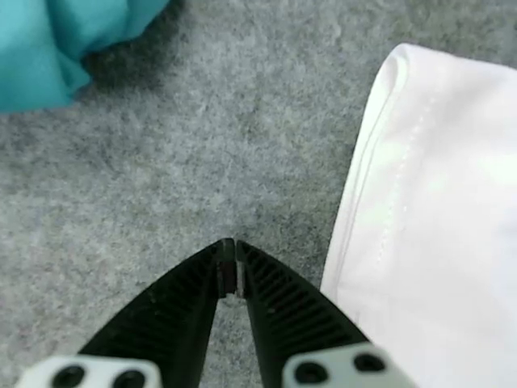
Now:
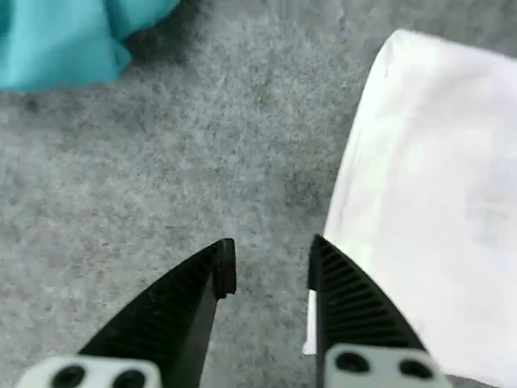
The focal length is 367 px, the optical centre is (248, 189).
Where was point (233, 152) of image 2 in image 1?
[217, 191]
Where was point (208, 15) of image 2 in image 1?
[185, 36]
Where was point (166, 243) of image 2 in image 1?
hidden
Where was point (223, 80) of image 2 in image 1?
[204, 108]
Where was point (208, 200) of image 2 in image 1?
[188, 249]
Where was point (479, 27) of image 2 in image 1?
[493, 46]
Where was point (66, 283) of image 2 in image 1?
[10, 357]
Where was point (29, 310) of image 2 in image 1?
out of view
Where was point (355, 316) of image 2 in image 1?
on the gripper
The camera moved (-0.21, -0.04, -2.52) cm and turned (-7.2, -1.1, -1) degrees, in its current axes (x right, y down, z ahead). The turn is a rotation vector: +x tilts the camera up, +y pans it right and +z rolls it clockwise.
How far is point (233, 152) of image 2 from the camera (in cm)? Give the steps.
Same point in image 1: (217, 191)
Lens distortion: small
Without the rotation = (217, 191) rotated by (7.2, 1.1, 1) degrees = (224, 144)
Disparity in x = 224 - 233 = -9 px, too small to triangulate
Estimated depth ≈ 15.6 cm
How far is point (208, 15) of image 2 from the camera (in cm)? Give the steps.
Same point in image 1: (185, 36)
Lens distortion: small
Without the rotation = (185, 36) rotated by (7.2, 1.1, 1) degrees = (192, -22)
Disparity in y = -22 - 15 = -37 px
Pixels from centre = -22 - 189 = -211 px
Depth = (focal length * move down - pixels from centre * move ahead) / disparity = (367 * (-0.04) - (-211) * (-2.52)) / (-37) = (-14.68 - 531.72) / (-37) = -546.4 / (-37) = 14.8 cm
